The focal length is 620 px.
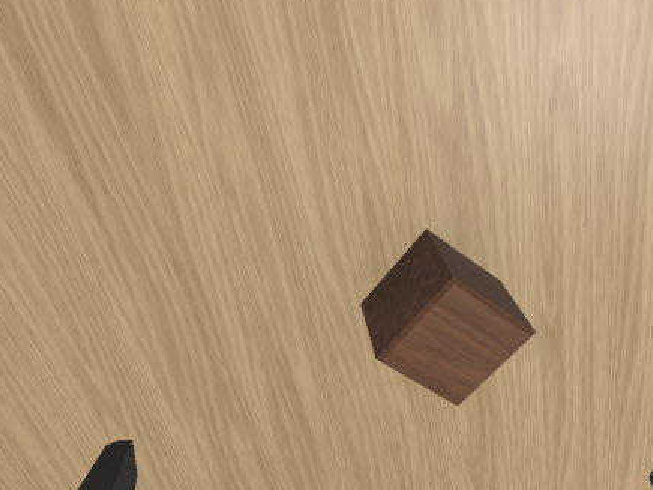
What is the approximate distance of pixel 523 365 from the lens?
257mm

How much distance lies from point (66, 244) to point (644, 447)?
26.4 cm

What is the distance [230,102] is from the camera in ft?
0.650

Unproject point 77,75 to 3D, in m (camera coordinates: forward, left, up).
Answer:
(0.190, 0.076, 0.051)

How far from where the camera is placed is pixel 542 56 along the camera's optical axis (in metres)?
0.202

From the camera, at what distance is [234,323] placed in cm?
23.5

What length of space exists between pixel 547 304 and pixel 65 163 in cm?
18.3

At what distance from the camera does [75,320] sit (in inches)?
8.94

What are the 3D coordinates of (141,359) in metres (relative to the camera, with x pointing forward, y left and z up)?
(0.238, 0.073, -0.045)

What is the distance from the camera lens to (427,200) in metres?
0.220

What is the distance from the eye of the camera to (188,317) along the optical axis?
9.11 inches

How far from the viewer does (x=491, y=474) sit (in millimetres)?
285

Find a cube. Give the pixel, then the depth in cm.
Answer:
[443,319], 19.7 cm

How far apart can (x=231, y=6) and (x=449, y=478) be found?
22.0 centimetres
